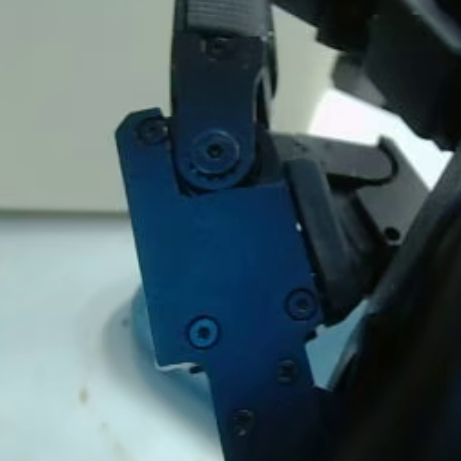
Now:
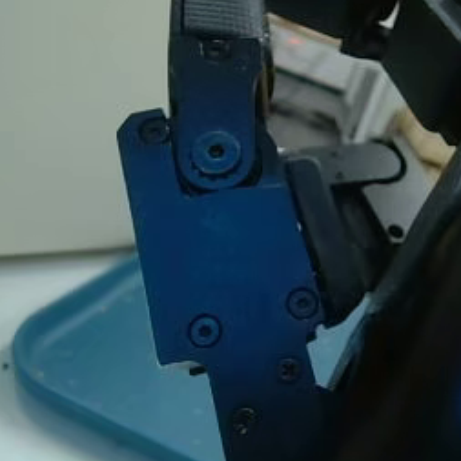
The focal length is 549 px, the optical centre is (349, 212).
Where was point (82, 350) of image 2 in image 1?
hidden
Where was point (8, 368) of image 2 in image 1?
[127, 324]
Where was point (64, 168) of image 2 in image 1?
hidden
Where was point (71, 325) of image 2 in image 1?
hidden
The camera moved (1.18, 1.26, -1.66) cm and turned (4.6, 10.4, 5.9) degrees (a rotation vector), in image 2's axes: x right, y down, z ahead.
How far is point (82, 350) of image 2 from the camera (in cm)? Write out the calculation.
Same point in image 1: hidden, so can't triangulate
Depth ≈ 25.0 cm
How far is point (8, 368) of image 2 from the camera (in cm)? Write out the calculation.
Same point in image 1: (127, 324)
Lens distortion: small
Corrected for the turn = (127, 324) rotated by (-4.6, -10.4, -5.9) degrees = (11, 415)
Parallax in y = 415 − 368 = 47 px
Pixels from centre = 415 − 212 = 203 px
Depth = (focal length × move down − pixels from centre × move ahead) / parallax = (549 × 1.26 − 203 × (-1.66)) / 47 = (691.74 − (-336.98)) / 47 = 1028.72 / 47 = 21.9 cm
